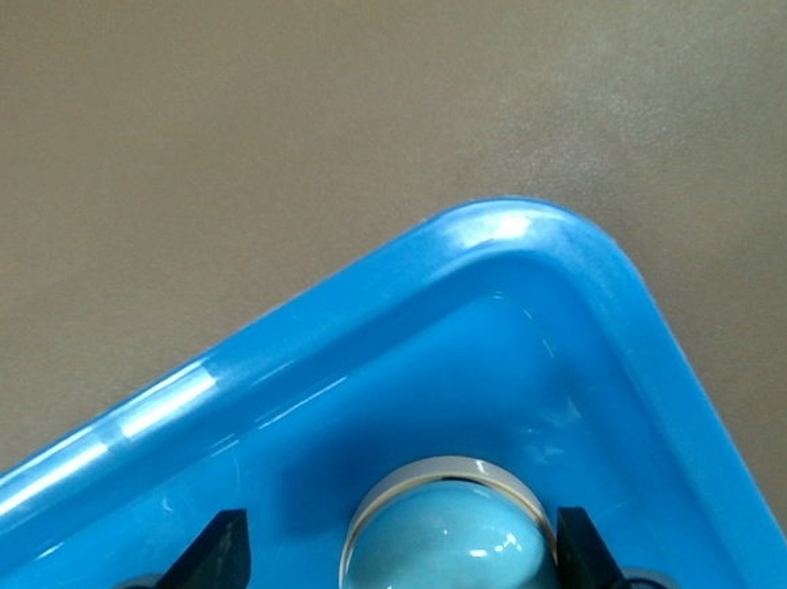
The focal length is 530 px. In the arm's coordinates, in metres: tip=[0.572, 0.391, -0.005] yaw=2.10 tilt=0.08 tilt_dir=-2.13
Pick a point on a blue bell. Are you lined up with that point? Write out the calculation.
Blue bell: pixel (454, 562)
Where the gripper would land: (401, 517)
Error right in the picture ≈ 0.016 m
Error up in the picture ≈ 0.006 m (measured parallel to the ground, though from here the point appears below the landing spot)
Picture right, in the arm's axes = (cos(yaw), sin(yaw)) = (cos(2.10), sin(2.10)) = (-0.505, 0.863)
Picture up, in the arm's axes = (-sin(yaw), cos(yaw)) = (-0.863, -0.505)
Move = error right × picture right + error up × picture up = 0.016 × (-0.505, 0.863) + 0.006 × (-0.863, -0.505) = (-0.013, 0.011) m
Target = tip + move = (0.572, 0.391) + (-0.013, 0.011) = (0.559, 0.402) m
Length of the move = √((-0.013)² + 0.011²) = 0.017 m
Lined up (within 0.02 m)? 0.017 < 0.02, so yes
